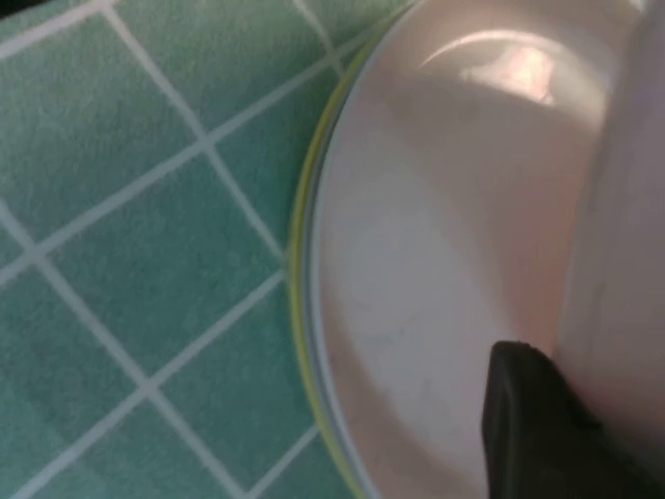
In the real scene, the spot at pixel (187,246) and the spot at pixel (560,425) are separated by 14.3 cm, point to point.
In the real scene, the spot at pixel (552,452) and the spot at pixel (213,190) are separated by 15.3 cm, point to point.
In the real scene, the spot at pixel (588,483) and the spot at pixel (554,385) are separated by 2.7 cm, point to point.
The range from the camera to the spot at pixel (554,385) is 9.8 cm.
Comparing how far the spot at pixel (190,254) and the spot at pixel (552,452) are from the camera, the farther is the spot at pixel (190,254).
